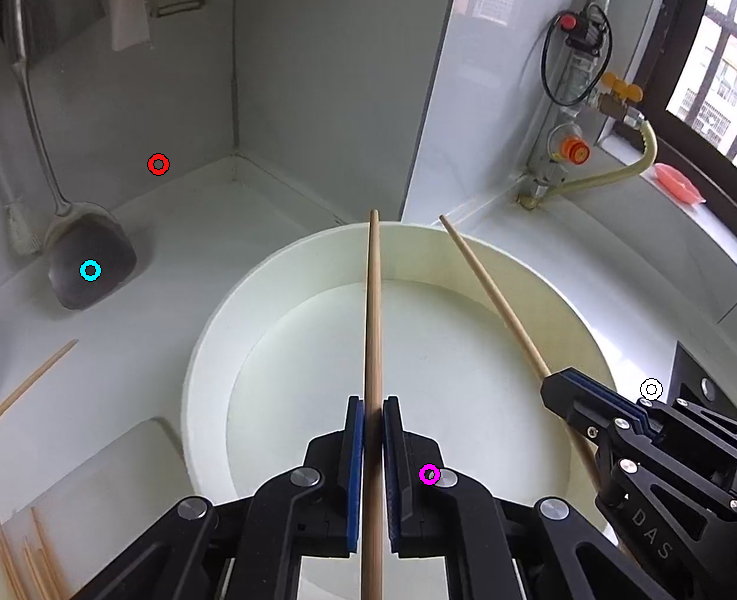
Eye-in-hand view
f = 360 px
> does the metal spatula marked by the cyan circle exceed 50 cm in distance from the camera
Nope.
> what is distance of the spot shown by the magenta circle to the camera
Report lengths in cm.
7.4 cm.
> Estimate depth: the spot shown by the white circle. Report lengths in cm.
31.6 cm.
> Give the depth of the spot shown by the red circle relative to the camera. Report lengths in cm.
35.1 cm.
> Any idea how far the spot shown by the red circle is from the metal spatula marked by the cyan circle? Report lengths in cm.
15.6 cm.
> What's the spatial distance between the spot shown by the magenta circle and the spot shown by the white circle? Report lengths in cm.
40.5 cm.
